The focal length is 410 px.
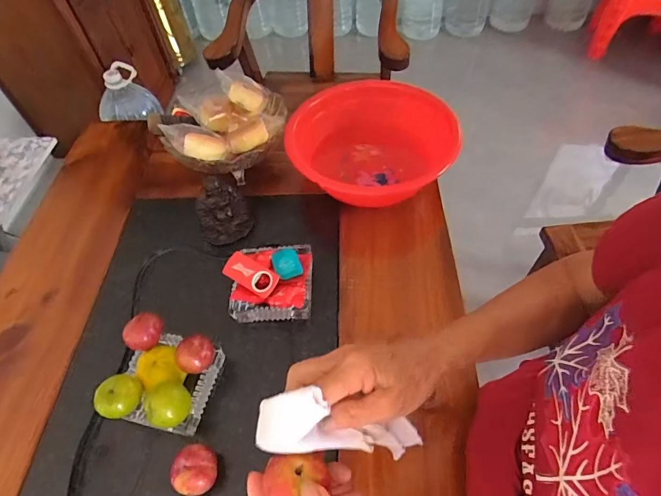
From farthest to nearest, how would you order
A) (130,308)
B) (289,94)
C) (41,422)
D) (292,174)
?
(289,94)
(292,174)
(130,308)
(41,422)

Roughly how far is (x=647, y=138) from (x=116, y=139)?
1.15m

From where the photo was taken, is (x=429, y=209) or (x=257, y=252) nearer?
(x=257, y=252)

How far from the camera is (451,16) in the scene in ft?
7.48

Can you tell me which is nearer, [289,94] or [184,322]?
[184,322]

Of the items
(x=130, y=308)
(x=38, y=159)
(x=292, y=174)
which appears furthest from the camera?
(x=38, y=159)

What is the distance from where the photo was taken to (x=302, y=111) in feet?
2.50

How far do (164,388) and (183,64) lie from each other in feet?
6.94

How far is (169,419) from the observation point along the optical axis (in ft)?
1.64

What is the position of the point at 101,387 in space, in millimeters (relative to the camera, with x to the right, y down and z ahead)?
(-277, 169, 493)

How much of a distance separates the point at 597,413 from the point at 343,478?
18.3 cm

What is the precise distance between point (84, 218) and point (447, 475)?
2.460ft

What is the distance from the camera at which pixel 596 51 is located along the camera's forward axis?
2.23m

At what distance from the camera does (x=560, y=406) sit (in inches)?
11.64

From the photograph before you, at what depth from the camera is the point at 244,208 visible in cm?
70.4

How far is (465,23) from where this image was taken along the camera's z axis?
2.31m

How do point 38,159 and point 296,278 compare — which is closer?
point 296,278

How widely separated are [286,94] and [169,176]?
0.74 m

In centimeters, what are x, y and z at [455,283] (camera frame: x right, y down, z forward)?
(21.0, 5.9, 68.4)

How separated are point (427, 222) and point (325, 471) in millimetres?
497

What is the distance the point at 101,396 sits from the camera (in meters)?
0.49

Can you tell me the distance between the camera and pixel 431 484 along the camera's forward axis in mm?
474

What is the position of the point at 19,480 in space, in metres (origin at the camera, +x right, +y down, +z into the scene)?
(-0.394, 0.294, 0.516)
